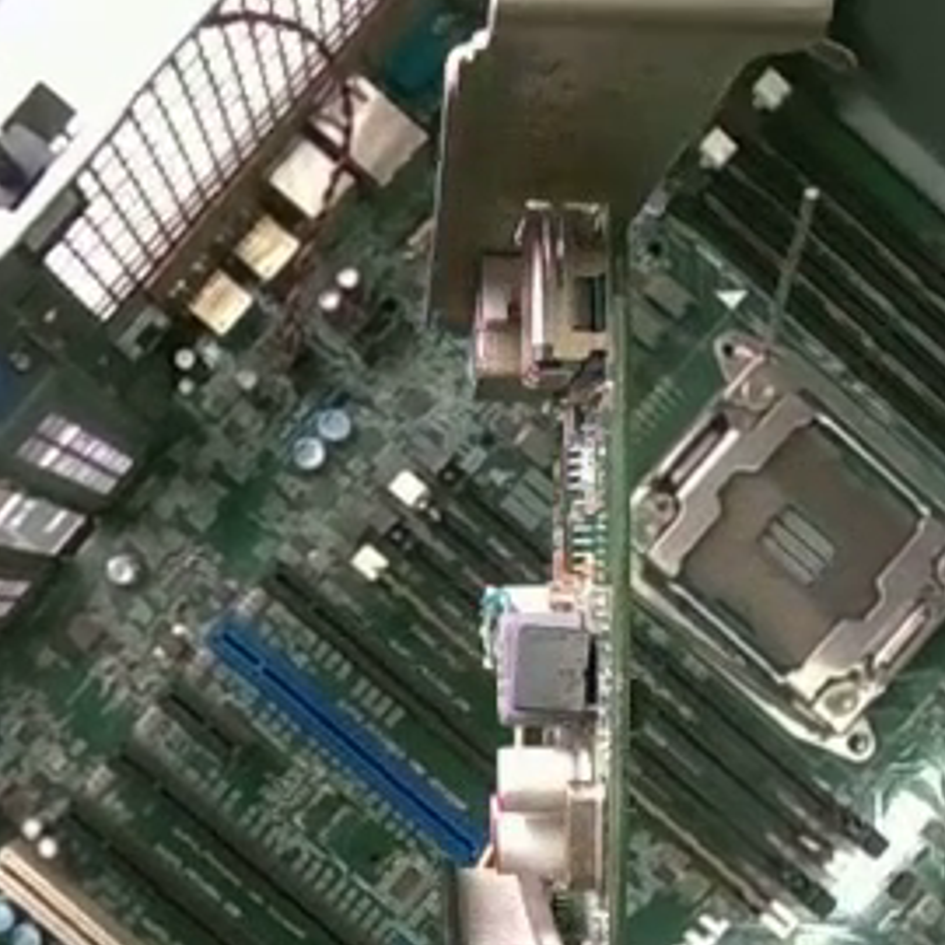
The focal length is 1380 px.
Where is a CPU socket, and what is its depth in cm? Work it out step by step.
Position in the image: (796, 551)
Edges: (677, 452), (920, 646)
Span in the image = sqrt((920 - 677)**2 + (646 - 452)**2) = 311 px
True span ~ 8.2 cm
Depth = focal length * true span / span in the image = 1380 * 8.2 / 311 = 36.4 cm
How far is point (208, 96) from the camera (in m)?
0.28
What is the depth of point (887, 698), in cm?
36.7
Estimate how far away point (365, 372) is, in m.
0.36
